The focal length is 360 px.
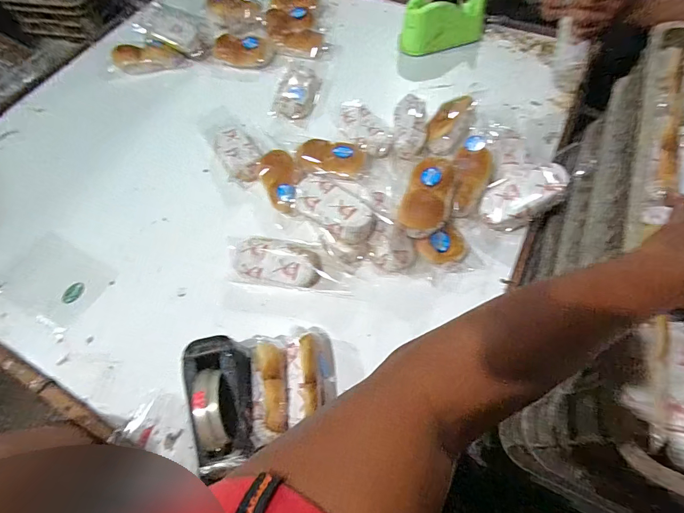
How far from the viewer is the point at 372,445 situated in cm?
16.9

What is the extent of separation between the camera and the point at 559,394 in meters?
0.360

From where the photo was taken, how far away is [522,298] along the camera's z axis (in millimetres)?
230

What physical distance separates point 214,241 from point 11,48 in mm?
1191

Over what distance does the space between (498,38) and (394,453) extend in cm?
108.6

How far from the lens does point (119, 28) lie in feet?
3.088

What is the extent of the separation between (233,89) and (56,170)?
0.414 metres

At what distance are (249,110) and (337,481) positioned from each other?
81.5 centimetres

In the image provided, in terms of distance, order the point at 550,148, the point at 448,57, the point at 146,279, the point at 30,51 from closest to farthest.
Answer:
the point at 146,279 < the point at 550,148 < the point at 448,57 < the point at 30,51

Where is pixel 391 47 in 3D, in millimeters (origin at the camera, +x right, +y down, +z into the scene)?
(131, -550, 940)

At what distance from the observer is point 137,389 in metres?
0.549

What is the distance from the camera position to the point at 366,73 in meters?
0.863

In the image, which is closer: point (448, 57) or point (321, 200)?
point (321, 200)

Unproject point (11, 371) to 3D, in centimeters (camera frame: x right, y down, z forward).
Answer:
(-53.0, 18.4, 57.3)

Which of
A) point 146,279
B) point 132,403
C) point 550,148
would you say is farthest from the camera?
point 550,148

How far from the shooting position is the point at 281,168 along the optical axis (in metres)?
0.670

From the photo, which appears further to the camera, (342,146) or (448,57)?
(448,57)

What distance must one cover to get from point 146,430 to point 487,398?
0.511 m

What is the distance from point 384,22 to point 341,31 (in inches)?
5.14

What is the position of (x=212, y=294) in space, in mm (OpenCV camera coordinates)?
(-224, 65, 616)

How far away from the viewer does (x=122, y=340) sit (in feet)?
1.966

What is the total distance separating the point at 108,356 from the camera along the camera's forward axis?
58.8 centimetres

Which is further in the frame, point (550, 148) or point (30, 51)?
point (30, 51)
